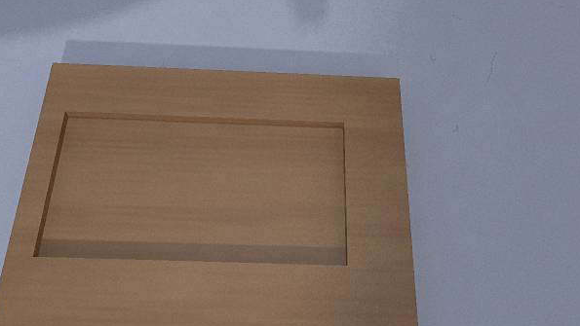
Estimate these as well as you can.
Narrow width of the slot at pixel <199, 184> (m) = 0.05 m
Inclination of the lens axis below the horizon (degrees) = 67°
